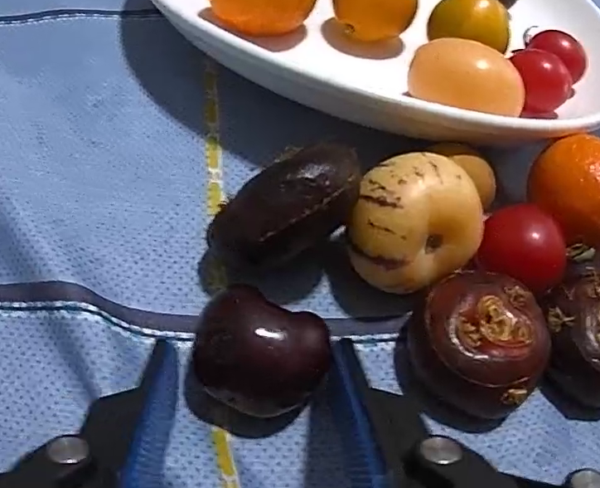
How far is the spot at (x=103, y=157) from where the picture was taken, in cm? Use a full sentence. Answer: The camera is separated from the spot at (x=103, y=157) by 16.5 centimetres.
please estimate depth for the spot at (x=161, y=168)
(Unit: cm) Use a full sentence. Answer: In this image, the depth of the spot at (x=161, y=168) is roughly 16.7 centimetres.
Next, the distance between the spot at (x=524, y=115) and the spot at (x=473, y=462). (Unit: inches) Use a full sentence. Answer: As the crow flies, the spot at (x=524, y=115) to the spot at (x=473, y=462) is 6.5 inches.
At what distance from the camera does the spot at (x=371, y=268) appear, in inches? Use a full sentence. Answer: Seen from the camera, the spot at (x=371, y=268) lies at a depth of 5.3 inches.
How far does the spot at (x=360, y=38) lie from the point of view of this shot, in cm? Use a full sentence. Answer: Seen from the camera, the spot at (x=360, y=38) lies at a depth of 20.4 centimetres.
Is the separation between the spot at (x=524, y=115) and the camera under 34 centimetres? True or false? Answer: true
